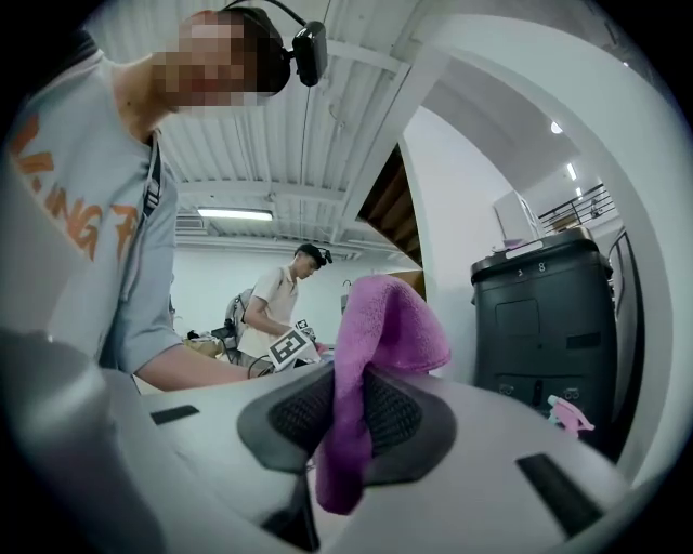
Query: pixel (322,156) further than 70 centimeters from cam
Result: Yep
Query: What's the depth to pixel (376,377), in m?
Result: Roughly 0.084 meters
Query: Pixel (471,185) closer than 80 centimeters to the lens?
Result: Nope
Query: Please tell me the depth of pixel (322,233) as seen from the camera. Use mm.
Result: Roughly 3338 millimeters
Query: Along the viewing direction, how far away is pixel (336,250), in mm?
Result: Roughly 3394 millimeters
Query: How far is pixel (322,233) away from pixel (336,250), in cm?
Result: Roughly 47.4 centimeters
